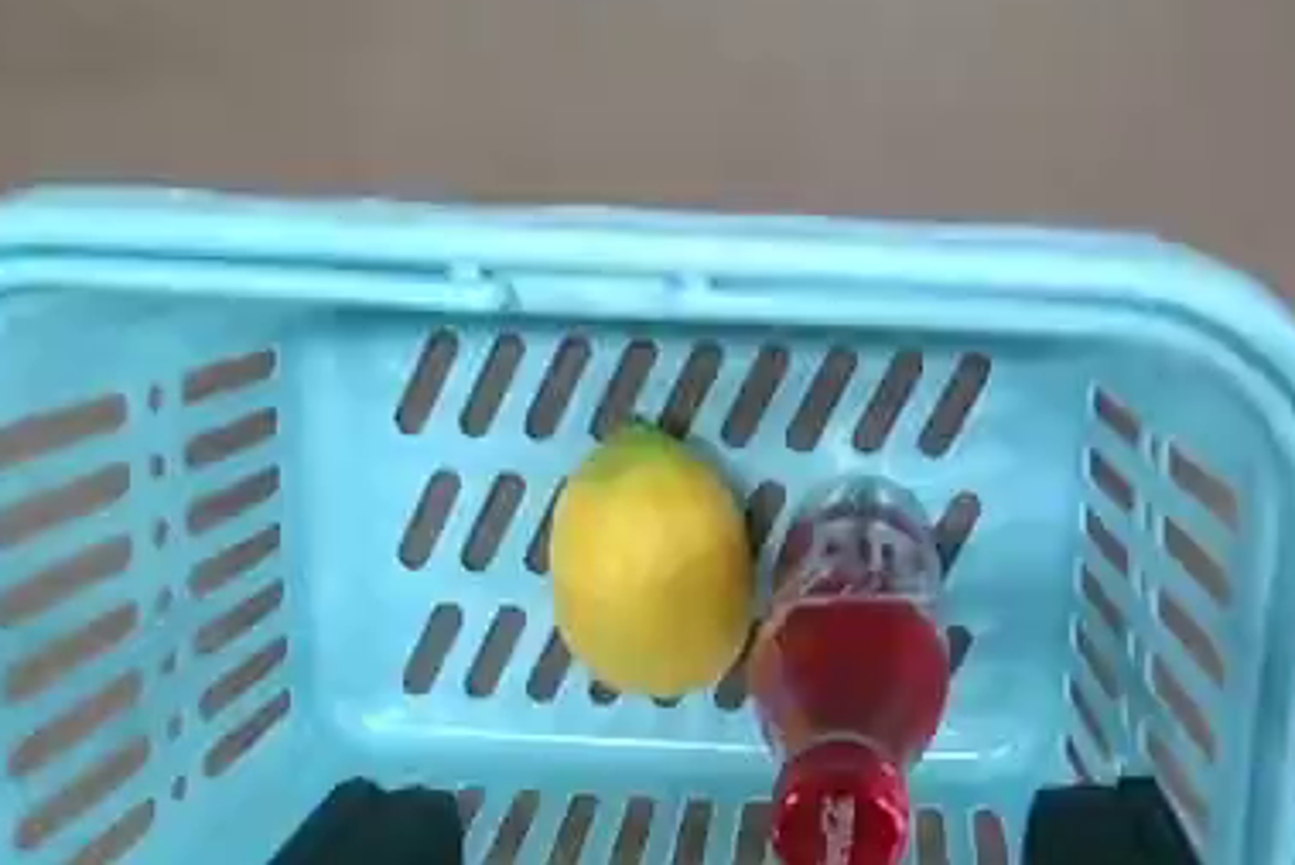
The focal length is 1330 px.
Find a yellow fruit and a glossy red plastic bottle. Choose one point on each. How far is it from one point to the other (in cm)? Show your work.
Yellow fruit: pixel (650, 562), depth ≈ 39.2 cm
Glossy red plastic bottle: pixel (849, 685), depth ≈ 29.9 cm
Difference in the image plane ≈ 6.0 cm
Depth difference = 39.2 − 29.9 = 9.3 cm
Distance = √(difference in the image plane² + depth difference²) = √(6.0² + 9.3²) = 11.1 cm
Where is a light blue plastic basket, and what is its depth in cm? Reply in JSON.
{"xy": [1238, 589], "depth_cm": 29.1}
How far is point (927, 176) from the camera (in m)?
0.424
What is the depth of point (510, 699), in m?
0.461
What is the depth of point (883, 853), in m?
0.266
